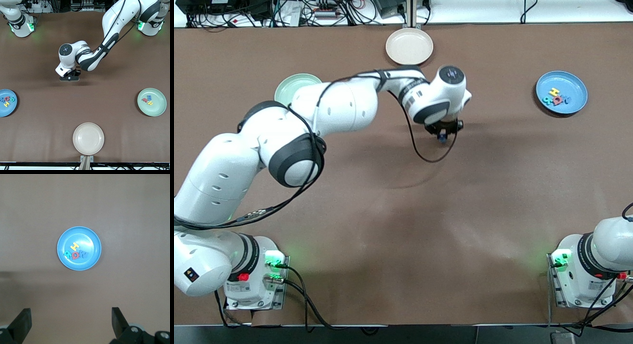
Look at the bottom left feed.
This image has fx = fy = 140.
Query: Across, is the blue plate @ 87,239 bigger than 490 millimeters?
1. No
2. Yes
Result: 1
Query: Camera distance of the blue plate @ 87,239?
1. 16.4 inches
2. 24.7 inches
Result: 2
